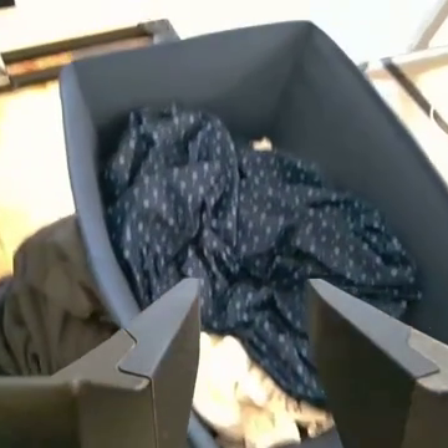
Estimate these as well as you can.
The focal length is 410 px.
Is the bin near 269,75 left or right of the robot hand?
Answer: Right
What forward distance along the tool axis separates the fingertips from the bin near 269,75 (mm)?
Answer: 394 millimeters
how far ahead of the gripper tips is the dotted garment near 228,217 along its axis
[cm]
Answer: 27.7 centimeters
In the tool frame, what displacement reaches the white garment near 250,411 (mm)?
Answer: Right 22 millimeters / down 224 millimeters / forward 180 millimeters
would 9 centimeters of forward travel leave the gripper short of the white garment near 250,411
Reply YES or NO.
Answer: YES
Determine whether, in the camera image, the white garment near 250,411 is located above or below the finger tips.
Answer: Below
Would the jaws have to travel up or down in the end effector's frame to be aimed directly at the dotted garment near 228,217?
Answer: Down
